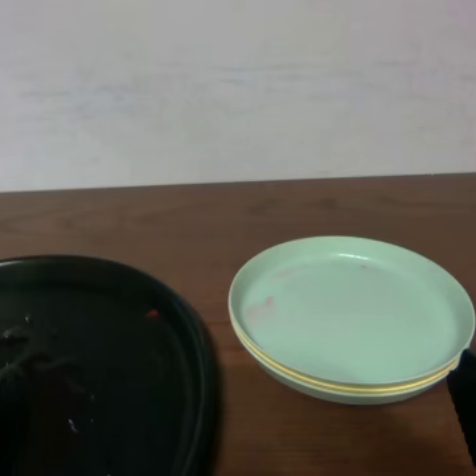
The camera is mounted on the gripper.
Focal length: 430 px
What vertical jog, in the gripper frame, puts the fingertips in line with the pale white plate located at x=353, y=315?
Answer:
13.8 cm down.
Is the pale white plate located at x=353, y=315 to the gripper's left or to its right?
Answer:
Right.
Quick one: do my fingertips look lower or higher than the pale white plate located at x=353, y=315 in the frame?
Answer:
Lower.
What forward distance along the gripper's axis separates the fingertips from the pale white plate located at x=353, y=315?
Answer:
Approx. 22.8 cm.
